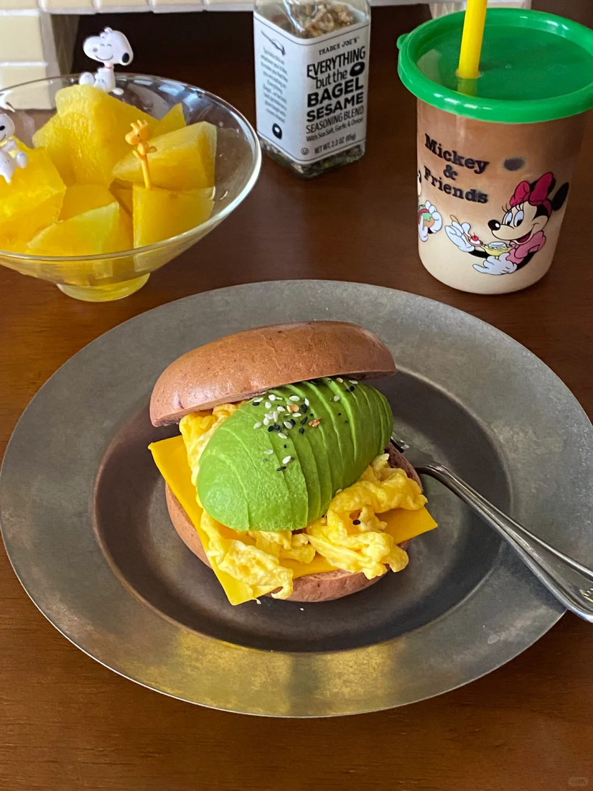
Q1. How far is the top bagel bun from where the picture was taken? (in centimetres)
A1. 47.7

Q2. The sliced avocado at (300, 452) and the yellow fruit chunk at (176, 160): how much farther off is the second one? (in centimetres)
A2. 11.4

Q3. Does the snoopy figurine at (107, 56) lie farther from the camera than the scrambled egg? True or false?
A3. True.

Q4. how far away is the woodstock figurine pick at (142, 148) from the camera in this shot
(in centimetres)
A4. 55.7

